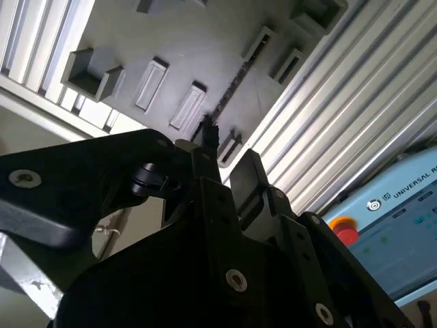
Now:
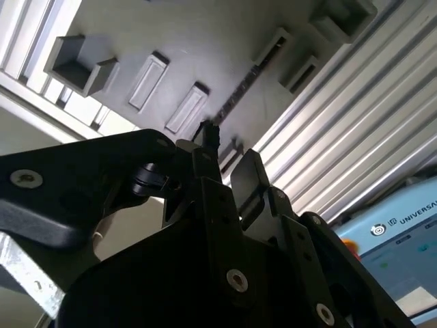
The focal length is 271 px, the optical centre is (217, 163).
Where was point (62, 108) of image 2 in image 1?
[77, 115]
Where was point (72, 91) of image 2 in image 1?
[85, 98]
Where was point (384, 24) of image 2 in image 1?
[360, 14]
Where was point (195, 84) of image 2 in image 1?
[193, 83]
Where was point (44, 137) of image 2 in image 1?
[62, 142]
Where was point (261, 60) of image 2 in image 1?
[250, 56]
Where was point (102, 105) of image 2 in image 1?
[112, 109]
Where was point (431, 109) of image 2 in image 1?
[414, 88]
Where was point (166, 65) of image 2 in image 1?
[166, 68]
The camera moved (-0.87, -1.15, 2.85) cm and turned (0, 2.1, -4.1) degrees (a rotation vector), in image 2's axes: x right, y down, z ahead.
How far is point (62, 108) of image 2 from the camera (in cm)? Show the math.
In image 1: (77, 115)
Lens distortion: small
Without the rotation = (77, 115) rotated by (0, -2.1, 4.1) degrees = (68, 104)
Parallax in x = 68 - 62 = 6 px, too small to triangulate
Depth by eye ~ 28.3 cm
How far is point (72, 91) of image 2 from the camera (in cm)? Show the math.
In image 1: (85, 98)
Lens distortion: small
Without the rotation = (85, 98) rotated by (0, -2.1, 4.1) degrees = (78, 87)
Parallax in x = 78 - 72 = 6 px, too small to triangulate
Depth by eye ~ 27.4 cm
